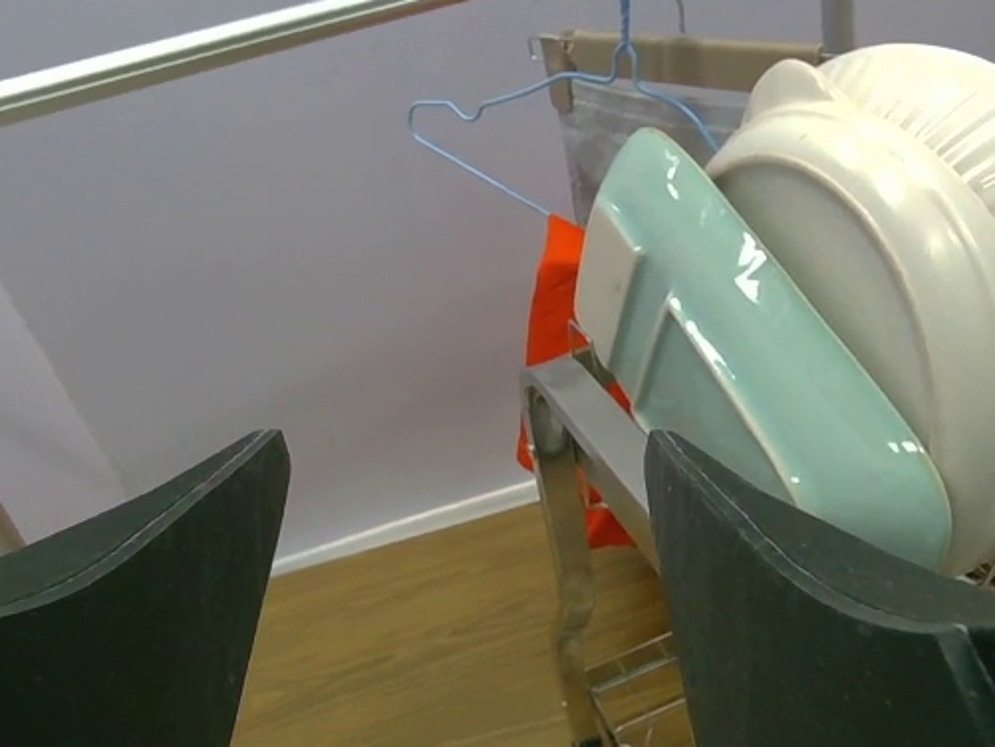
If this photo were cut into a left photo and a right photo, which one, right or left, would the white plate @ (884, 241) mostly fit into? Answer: right
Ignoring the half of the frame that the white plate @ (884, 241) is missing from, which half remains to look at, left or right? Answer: right
